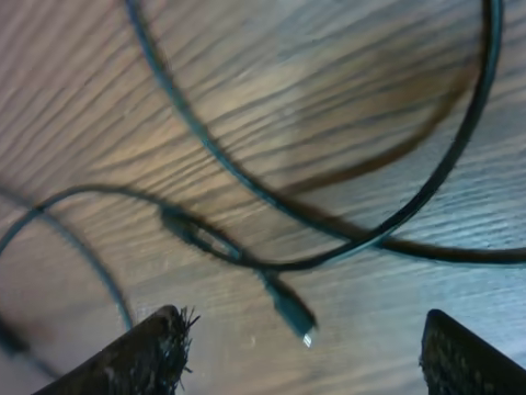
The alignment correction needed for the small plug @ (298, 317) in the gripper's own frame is 6 millimetres to the left and 72 millimetres down.
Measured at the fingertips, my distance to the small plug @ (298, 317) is 107 millimetres.
